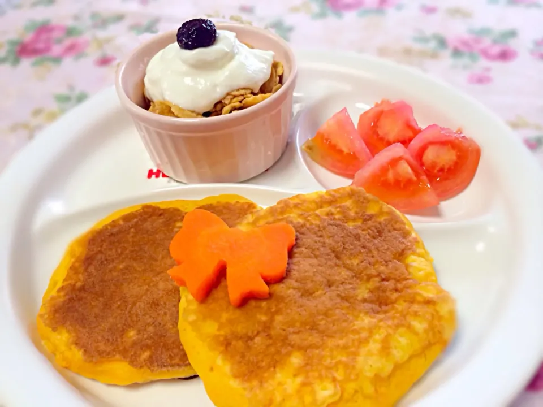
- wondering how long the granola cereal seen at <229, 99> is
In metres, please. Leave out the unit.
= 0.061
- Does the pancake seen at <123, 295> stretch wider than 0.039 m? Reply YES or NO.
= YES
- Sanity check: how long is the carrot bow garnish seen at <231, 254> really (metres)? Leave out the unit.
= 0.046
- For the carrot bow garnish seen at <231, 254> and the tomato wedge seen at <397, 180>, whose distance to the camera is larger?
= tomato wedge
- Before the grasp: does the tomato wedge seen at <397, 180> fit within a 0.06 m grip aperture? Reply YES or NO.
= YES
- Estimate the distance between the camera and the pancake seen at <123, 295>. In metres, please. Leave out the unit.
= 0.281
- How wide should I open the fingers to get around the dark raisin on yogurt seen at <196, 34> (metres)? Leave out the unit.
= 0.018
